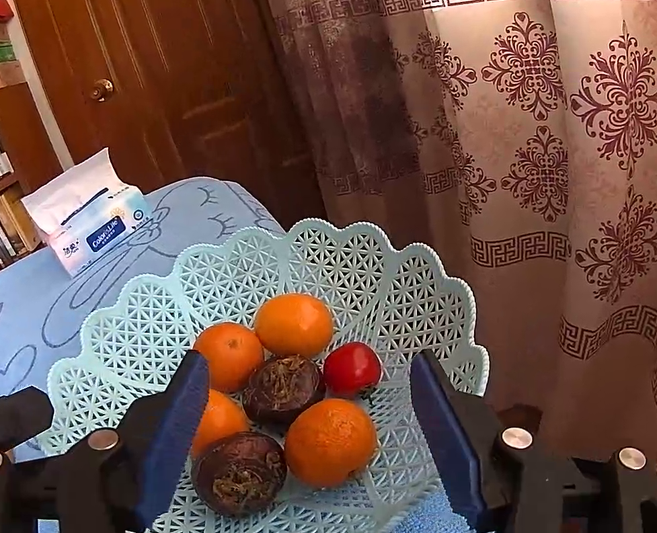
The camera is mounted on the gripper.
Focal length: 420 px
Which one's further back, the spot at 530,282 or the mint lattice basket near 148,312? The spot at 530,282.
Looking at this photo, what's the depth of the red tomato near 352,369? 19.6 centimetres.
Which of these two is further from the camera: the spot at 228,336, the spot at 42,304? The spot at 42,304.
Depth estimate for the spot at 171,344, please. 24.3 centimetres.
